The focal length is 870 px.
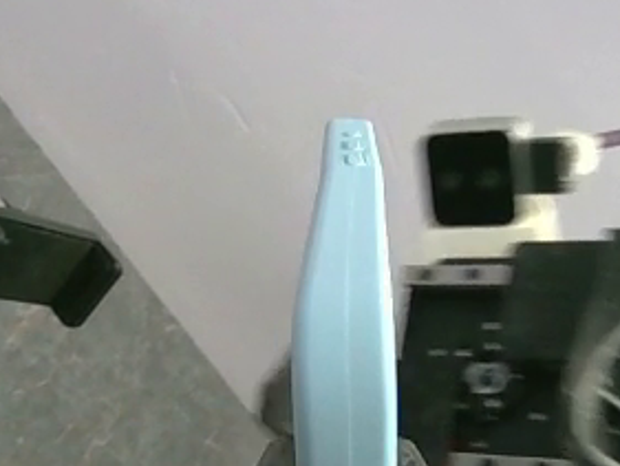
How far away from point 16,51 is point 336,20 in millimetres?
335

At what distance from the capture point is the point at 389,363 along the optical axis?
0.351 feet

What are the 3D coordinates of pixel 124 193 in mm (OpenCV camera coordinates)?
(-187, -37, 904)

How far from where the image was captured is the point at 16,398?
0.57 meters

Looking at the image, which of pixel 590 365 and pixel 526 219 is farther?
pixel 526 219

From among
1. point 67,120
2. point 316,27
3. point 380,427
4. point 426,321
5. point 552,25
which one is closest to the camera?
point 380,427

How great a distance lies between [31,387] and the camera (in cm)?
59.3

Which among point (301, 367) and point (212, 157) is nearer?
point (301, 367)

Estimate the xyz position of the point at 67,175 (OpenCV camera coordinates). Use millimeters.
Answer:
(-248, -56, 918)

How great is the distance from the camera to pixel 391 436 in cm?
10.5

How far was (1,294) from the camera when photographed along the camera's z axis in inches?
13.42

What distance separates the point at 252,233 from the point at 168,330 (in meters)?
0.13

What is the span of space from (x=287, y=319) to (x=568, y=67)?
35.6 cm

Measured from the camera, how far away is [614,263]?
305 millimetres

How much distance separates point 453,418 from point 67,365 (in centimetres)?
40.4

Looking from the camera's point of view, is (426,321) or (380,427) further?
(426,321)

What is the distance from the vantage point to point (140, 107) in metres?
0.90

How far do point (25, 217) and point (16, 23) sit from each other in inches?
26.10

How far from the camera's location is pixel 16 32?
3.054 ft

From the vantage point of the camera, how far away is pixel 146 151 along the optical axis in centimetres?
89.9

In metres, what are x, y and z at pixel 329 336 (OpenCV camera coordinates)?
(0.003, 0.013, 0.107)

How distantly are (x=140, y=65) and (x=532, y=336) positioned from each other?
66.6 cm

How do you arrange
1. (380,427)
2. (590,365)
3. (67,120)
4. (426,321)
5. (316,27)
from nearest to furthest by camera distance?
(380,427) → (590,365) → (426,321) → (316,27) → (67,120)
